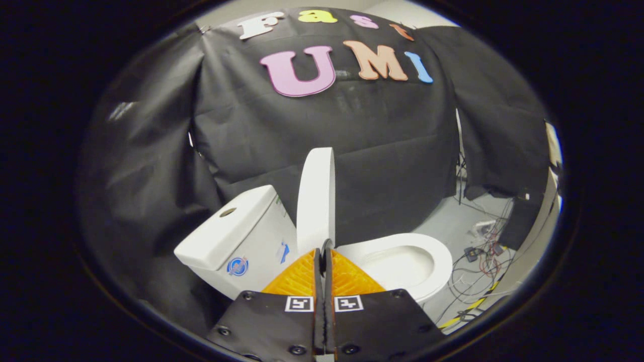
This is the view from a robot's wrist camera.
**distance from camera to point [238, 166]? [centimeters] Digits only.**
61.5

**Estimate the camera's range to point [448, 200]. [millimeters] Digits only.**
1128

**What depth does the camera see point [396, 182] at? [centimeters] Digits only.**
78.5

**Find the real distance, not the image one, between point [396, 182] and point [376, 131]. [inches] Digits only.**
12.2

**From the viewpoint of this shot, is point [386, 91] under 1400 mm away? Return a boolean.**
true

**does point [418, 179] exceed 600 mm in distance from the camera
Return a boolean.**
true

